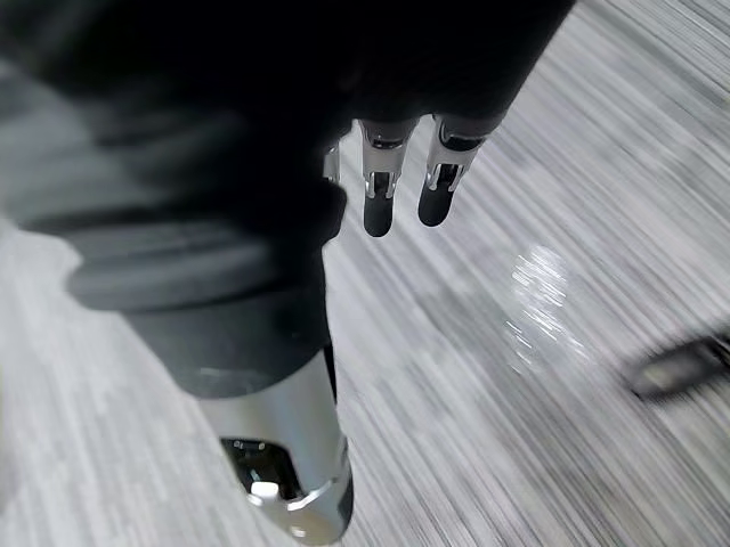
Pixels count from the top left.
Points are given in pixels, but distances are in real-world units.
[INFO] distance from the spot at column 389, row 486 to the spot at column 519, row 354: 30 cm.
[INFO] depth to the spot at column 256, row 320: 6 cm.
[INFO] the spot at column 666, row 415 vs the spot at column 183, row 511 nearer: The spot at column 666, row 415.
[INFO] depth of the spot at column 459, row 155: 12 cm.
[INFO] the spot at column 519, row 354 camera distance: 55 cm.
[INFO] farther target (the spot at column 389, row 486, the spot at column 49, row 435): The spot at column 49, row 435.
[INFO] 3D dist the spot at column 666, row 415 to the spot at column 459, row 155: 58 cm.
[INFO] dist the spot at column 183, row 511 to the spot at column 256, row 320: 94 cm.
